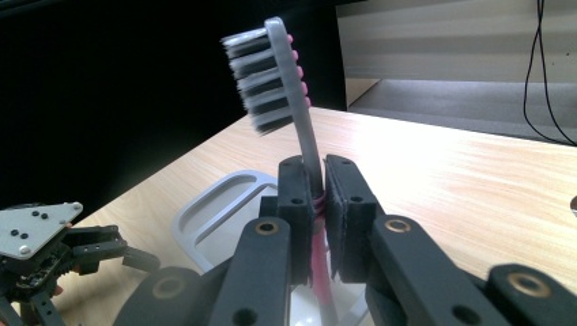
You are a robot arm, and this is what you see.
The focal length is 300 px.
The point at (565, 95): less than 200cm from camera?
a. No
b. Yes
b. Yes
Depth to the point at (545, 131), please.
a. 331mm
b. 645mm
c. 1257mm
c. 1257mm
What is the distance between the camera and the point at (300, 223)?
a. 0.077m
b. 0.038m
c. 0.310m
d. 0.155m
a. 0.077m
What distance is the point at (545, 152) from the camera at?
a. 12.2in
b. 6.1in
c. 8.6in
a. 12.2in
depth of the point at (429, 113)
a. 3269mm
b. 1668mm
b. 1668mm
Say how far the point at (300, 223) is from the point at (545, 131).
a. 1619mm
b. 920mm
a. 1619mm
